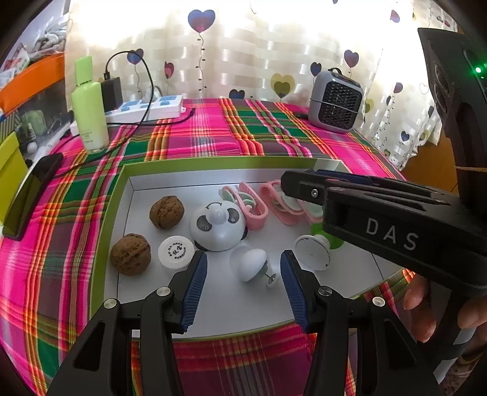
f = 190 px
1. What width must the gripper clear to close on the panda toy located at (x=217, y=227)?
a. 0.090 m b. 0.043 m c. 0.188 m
b. 0.043 m
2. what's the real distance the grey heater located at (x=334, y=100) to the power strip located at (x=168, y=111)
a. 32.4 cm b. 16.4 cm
a. 32.4 cm
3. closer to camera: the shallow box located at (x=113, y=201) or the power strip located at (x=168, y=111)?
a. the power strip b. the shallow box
b. the shallow box
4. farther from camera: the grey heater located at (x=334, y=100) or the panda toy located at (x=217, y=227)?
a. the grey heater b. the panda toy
a. the grey heater
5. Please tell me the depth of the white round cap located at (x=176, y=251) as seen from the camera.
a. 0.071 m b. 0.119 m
b. 0.119 m
